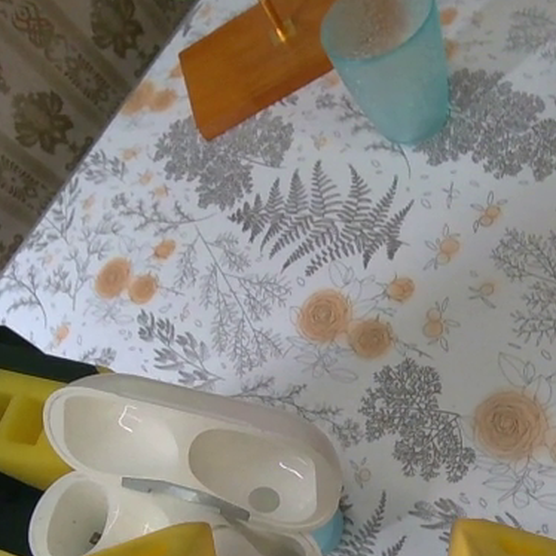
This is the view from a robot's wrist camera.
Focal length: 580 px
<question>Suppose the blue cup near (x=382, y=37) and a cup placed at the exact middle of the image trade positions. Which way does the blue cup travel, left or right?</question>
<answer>left</answer>
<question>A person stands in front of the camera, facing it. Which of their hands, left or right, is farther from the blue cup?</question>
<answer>right</answer>
